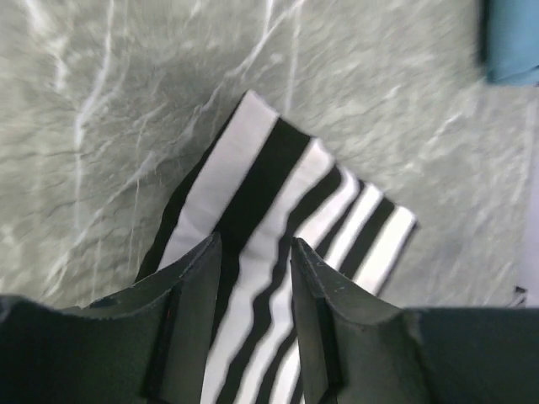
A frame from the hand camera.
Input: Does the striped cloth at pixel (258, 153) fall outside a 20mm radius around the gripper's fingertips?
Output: yes
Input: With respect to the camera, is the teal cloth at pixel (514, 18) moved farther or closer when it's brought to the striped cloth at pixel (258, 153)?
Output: closer
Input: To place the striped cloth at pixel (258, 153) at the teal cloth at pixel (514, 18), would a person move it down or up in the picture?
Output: up
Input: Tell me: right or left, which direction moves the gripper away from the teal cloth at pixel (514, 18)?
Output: left
